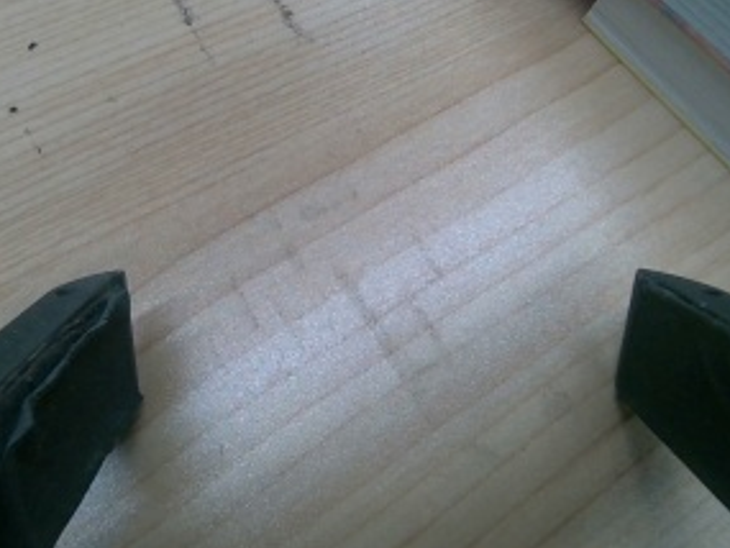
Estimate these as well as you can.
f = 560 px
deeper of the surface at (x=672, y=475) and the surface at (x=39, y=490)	surface at (x=672, y=475)
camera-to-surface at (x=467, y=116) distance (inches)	4.8
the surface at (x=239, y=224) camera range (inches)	4.4
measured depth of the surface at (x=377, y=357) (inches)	4.1
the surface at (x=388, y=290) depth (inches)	4.3
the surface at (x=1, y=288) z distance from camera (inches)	4.1
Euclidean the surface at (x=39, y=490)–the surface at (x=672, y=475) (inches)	3.9
